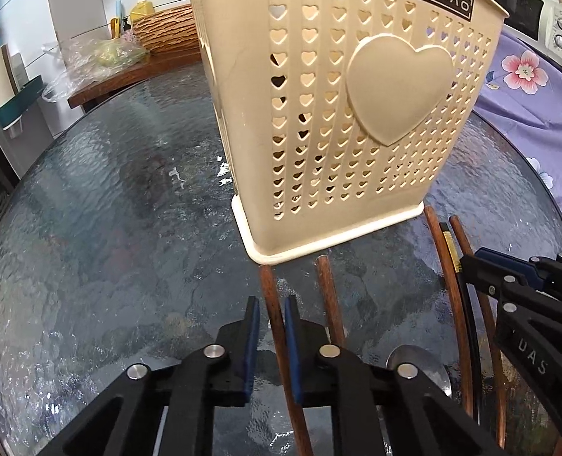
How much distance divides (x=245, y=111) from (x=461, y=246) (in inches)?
6.62

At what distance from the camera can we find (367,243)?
15.5 centimetres

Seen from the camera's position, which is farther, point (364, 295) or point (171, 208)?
point (171, 208)

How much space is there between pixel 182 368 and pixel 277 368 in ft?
0.197

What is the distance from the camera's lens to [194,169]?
20.2 cm

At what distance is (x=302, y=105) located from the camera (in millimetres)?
73

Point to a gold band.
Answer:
(454,250)

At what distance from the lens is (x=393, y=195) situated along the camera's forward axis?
0.138 meters

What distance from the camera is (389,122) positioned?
0.089 m

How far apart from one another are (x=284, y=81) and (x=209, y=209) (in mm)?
124

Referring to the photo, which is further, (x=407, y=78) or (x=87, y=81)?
(x=87, y=81)

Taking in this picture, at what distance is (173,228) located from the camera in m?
0.164

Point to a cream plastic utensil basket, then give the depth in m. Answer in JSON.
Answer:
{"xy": [340, 126], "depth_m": 0.086}

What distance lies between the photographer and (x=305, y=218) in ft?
0.418

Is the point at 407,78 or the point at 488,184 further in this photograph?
the point at 488,184

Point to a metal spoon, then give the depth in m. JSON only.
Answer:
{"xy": [433, 367], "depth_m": 0.104}

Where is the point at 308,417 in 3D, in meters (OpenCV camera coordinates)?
(0.014, 0.090, 0.095)

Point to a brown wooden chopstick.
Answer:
(280, 332)

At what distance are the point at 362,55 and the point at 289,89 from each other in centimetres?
2.6

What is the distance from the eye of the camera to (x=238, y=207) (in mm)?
166

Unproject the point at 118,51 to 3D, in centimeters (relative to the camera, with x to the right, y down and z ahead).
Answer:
(-46.3, -52.1, 48.2)

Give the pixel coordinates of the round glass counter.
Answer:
(109, 229)
